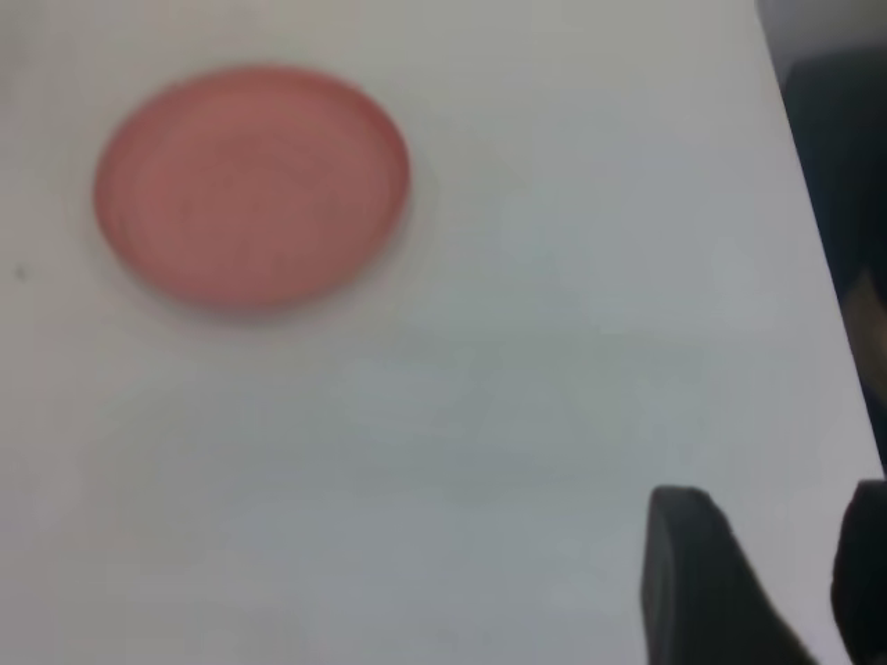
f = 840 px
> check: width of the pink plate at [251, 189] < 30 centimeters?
yes
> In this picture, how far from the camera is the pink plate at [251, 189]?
57.4 centimeters
